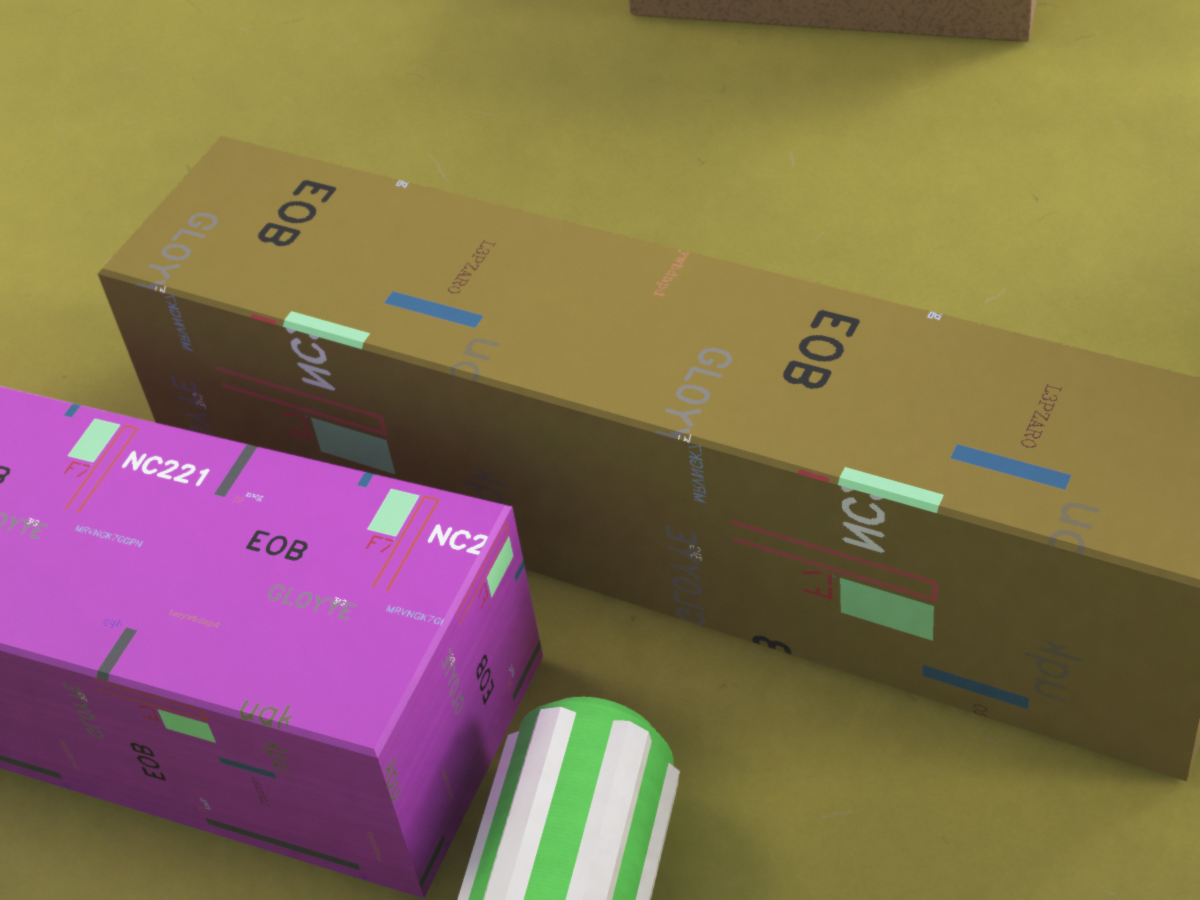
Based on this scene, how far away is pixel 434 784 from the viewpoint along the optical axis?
0.299 meters

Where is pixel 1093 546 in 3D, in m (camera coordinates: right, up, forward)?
(0.068, -0.013, 0.278)

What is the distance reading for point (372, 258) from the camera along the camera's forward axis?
334 millimetres

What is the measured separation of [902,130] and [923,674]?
0.469 ft

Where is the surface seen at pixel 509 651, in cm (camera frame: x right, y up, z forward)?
(-1.4, -3.2, 31.7)

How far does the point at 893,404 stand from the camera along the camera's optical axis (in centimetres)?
29.9

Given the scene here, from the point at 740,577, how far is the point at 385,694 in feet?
0.214

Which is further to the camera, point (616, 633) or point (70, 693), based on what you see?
point (616, 633)

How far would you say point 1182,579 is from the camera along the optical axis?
273 millimetres

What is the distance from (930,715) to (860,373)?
0.187ft

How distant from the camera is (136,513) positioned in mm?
311

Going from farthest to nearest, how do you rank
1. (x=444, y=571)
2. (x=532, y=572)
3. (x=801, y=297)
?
(x=532, y=572) > (x=801, y=297) > (x=444, y=571)

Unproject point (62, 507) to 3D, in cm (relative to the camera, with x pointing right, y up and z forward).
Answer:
(-8.4, -0.9, 31.3)

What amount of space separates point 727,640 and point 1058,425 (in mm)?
70

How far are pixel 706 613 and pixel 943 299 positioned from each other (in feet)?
0.291

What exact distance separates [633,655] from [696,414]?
5.0 cm

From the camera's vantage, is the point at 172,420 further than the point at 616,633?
Yes

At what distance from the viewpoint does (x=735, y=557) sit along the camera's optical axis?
315mm

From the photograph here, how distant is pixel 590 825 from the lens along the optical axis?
0.283 m

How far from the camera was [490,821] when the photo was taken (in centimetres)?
29.3

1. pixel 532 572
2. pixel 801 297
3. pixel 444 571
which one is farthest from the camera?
pixel 532 572

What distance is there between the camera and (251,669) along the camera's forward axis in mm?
288
